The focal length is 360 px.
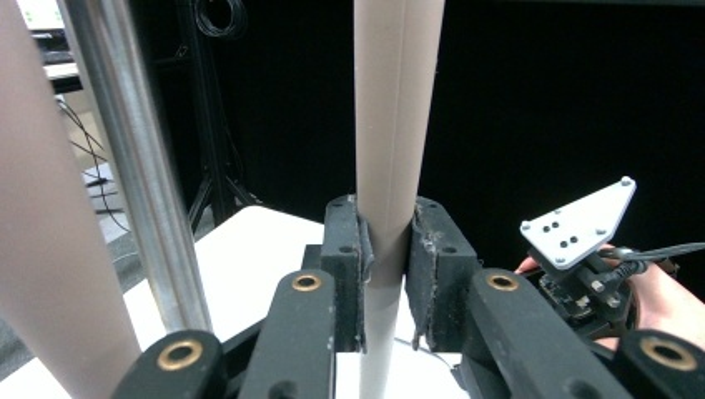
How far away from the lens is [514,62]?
95.4 centimetres

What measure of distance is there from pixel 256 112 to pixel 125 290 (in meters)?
0.829

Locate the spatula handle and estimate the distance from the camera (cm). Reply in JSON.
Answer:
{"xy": [391, 125], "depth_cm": 7.9}

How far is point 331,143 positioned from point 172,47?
24.60 inches

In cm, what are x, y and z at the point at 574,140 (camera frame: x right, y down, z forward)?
(60.2, -16.1, 97.1)

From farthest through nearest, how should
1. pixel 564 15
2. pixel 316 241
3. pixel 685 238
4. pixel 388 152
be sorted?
pixel 685 238
pixel 564 15
pixel 316 241
pixel 388 152

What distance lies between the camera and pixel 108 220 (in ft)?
5.628

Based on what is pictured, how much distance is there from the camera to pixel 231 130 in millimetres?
1453

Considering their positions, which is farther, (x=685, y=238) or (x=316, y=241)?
(x=685, y=238)

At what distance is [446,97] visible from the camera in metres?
1.067

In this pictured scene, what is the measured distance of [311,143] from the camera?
1.321 meters

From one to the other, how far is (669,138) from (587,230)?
2.994 ft

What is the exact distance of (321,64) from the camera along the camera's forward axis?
3.842ft

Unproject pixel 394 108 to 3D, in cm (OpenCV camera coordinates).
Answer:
(0.9, -1.9, 7.7)

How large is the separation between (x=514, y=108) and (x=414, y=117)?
3.440 ft

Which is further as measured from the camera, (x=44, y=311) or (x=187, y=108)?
(x=187, y=108)

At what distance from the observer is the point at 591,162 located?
97.7 centimetres

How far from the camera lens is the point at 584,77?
0.903m
